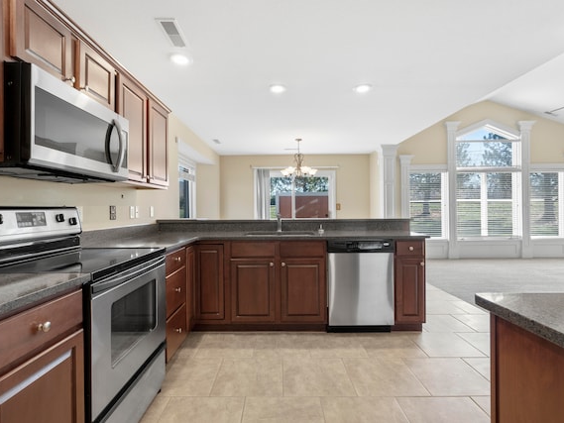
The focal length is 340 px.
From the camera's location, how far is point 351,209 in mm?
8160

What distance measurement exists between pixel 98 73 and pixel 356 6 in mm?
1648

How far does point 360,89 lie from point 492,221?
19.5ft

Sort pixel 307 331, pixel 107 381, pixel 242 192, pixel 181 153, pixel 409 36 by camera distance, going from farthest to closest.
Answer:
pixel 242 192 > pixel 181 153 > pixel 307 331 > pixel 409 36 > pixel 107 381

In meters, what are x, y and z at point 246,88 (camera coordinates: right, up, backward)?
(-0.39, 1.33, -3.66)

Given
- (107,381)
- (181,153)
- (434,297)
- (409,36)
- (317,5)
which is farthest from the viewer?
(181,153)

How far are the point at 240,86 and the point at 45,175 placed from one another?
2.31 metres

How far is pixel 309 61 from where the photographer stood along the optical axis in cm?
300

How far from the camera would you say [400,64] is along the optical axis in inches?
122

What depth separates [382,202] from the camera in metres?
7.29

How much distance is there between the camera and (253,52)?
2.79 metres

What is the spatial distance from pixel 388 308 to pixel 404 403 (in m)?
1.07

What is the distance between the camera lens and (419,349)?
2.69 metres

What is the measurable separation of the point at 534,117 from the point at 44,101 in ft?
31.0

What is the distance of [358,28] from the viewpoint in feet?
7.98

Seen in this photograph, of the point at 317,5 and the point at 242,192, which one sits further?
the point at 242,192

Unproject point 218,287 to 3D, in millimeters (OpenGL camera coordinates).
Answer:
(-561, -673, -2975)

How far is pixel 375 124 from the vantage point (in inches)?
210

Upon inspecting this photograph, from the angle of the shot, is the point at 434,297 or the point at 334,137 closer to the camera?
the point at 434,297

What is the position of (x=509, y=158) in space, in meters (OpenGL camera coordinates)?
(5.20, 1.22, -7.90)

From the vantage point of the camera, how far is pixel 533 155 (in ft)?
25.8

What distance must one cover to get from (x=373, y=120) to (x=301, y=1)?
3231 mm

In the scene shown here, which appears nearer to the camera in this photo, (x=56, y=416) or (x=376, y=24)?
(x=56, y=416)
